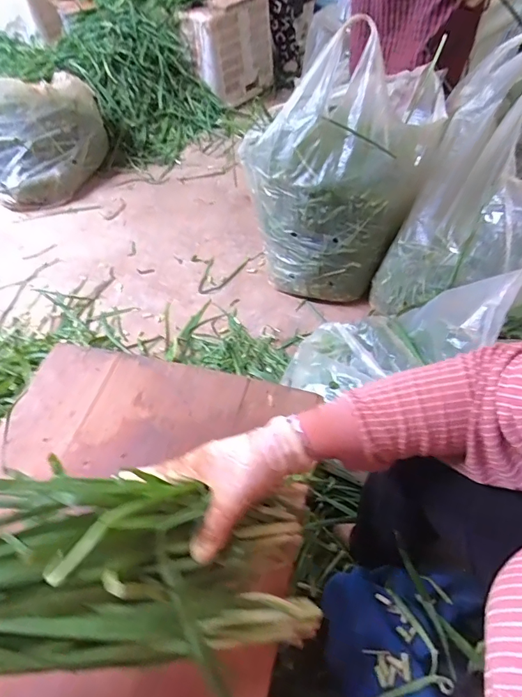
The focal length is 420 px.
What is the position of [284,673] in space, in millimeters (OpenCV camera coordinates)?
(29, 417, 527)

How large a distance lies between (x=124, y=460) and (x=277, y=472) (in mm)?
272

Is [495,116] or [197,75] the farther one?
[197,75]

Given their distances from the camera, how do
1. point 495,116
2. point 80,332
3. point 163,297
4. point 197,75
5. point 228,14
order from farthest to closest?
point 197,75, point 228,14, point 163,297, point 80,332, point 495,116

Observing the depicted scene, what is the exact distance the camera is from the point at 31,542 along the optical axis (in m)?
0.297

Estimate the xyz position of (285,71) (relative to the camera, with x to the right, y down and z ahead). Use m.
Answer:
(0.120, -1.348, 2.057)

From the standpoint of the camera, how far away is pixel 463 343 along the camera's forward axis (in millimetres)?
698

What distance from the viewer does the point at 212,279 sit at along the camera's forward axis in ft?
4.209

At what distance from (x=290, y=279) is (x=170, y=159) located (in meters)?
0.951

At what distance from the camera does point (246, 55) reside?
6.149ft

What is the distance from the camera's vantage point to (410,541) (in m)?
0.596

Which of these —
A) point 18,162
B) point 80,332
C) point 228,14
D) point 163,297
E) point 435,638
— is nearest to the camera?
point 435,638

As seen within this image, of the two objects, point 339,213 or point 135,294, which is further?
point 135,294

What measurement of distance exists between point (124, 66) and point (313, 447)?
1910 millimetres

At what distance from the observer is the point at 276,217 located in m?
1.079

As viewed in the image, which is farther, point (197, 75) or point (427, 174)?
point (197, 75)

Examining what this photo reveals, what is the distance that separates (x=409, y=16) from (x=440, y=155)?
362mm

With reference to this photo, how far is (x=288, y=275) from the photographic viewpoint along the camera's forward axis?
1.162 meters

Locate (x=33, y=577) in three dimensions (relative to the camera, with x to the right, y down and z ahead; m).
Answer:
(-0.157, 0.158, 0.282)

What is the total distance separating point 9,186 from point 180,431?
138.8cm

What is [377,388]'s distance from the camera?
379 mm

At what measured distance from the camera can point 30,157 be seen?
146.9 centimetres
